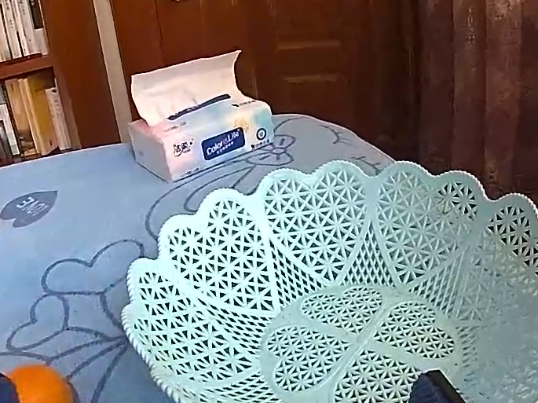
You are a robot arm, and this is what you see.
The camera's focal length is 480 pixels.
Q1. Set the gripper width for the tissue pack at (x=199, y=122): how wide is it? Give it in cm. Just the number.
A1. 14.0

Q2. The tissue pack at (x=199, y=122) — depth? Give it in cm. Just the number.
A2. 46.0

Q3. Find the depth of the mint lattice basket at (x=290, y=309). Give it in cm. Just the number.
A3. 27.0

